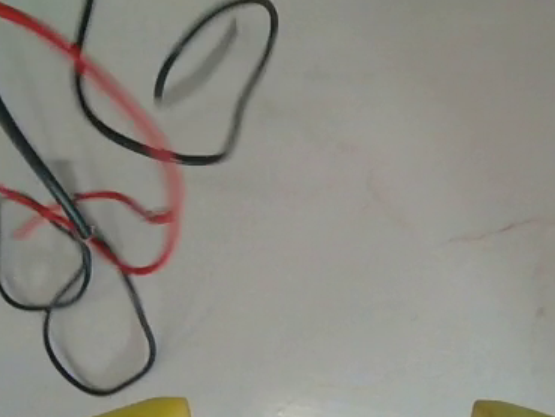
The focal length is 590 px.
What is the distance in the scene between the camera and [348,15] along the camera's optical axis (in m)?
0.261

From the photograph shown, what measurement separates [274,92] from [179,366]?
146 millimetres

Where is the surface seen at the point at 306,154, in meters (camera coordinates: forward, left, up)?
(0.271, -0.013, 0.025)

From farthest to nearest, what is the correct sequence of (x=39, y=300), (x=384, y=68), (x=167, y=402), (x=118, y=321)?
(x=39, y=300) → (x=118, y=321) → (x=384, y=68) → (x=167, y=402)

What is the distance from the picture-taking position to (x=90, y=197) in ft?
1.101

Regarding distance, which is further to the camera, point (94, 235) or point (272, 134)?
point (94, 235)

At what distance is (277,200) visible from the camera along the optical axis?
278 mm

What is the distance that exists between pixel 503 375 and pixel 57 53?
11.47 inches

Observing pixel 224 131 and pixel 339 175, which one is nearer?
pixel 339 175

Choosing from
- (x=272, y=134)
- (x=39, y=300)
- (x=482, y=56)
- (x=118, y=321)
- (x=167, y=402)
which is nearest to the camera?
(x=167, y=402)

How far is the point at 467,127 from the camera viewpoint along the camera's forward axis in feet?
0.771

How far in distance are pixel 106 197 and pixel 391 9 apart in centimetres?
18.1

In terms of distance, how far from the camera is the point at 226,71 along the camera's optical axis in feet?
0.958

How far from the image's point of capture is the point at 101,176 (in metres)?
0.332

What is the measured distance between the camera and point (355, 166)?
0.259m

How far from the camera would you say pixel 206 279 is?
297 mm

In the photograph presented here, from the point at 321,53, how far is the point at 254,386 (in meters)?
0.159

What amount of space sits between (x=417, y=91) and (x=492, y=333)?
10.4 centimetres

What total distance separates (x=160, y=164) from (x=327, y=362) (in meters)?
0.132

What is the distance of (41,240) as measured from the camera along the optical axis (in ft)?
1.165

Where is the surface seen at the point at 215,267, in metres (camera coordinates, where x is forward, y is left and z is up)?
(0.295, 0.030, -0.029)

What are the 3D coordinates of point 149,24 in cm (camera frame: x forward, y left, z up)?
(31.6, 6.6, 9.6)
